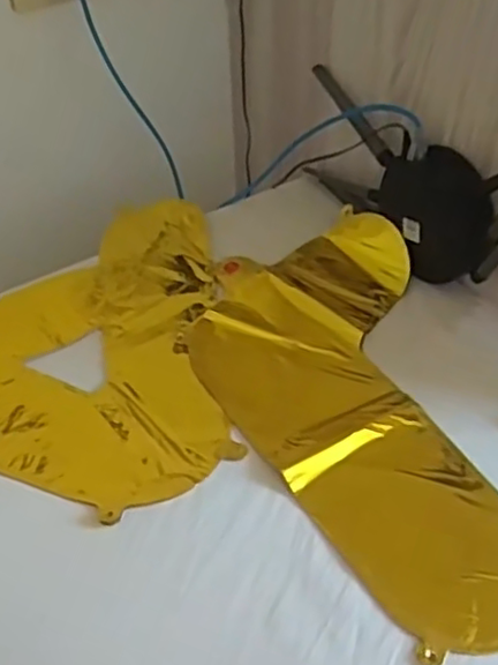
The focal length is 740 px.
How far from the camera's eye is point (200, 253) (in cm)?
73.7

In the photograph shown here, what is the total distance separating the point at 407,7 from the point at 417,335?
10.59 inches

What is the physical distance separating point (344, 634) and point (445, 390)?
0.729 ft

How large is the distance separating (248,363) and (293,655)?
0.248 metres

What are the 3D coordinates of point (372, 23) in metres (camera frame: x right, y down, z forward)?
(0.108, -0.269, 0.673)

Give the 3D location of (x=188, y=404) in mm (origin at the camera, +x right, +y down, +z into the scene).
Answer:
(-49, 59, 596)

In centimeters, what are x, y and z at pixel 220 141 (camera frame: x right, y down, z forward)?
(-3.6, -23.9, 94.8)

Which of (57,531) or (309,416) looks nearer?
(57,531)

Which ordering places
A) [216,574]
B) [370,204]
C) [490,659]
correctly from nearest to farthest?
[490,659] → [216,574] → [370,204]

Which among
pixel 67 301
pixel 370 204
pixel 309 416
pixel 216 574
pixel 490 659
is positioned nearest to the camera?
pixel 490 659

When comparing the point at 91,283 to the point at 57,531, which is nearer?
the point at 57,531

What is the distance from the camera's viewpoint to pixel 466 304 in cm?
66.2

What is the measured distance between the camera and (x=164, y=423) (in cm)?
58.1

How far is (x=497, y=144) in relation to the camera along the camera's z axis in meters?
0.604

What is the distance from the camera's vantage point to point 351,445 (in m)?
0.555

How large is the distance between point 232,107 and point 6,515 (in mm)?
599

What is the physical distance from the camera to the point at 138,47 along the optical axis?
33.30 inches

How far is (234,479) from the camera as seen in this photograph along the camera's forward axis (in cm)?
53.8

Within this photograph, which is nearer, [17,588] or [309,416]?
[17,588]

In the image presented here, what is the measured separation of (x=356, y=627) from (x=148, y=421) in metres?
0.224

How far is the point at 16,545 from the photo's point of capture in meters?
0.500

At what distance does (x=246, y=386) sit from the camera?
605mm

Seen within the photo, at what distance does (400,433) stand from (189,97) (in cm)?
52.9
